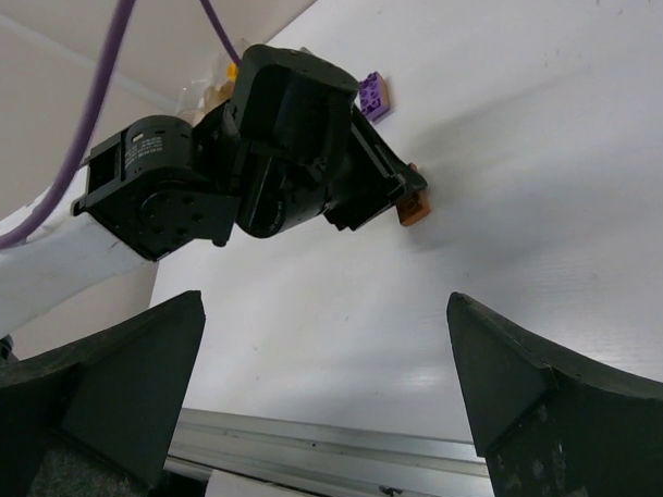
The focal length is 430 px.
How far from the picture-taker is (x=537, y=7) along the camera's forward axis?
1.338 ft

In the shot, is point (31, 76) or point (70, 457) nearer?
point (70, 457)

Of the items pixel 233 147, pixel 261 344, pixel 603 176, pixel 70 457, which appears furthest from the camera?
pixel 261 344

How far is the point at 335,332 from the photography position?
18.41 inches

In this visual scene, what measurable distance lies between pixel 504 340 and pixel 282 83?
18.8 cm

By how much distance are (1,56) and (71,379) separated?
1.026 meters

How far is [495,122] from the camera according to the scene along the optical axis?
1.319 feet

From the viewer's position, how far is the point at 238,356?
58.6cm

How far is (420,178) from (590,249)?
170 millimetres

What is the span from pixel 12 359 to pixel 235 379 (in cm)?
26.4

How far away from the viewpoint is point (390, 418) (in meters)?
0.386

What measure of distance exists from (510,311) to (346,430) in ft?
0.660

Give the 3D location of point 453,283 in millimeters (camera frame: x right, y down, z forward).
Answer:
(109, 31, 381)

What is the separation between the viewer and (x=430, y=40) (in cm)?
50.5

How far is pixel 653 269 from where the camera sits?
0.903 feet

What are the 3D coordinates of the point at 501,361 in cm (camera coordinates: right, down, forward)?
(4.0, 2.6, 9.8)

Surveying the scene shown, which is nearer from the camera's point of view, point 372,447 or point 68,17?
point 372,447

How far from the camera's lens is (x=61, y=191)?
230 mm

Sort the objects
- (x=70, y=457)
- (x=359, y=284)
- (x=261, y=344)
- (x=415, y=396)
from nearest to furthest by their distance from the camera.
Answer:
1. (x=70, y=457)
2. (x=415, y=396)
3. (x=359, y=284)
4. (x=261, y=344)

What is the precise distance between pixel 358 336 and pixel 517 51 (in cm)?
32.4

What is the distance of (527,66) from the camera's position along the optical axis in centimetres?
39.6

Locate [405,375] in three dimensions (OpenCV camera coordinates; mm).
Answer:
(67, 116, 388)
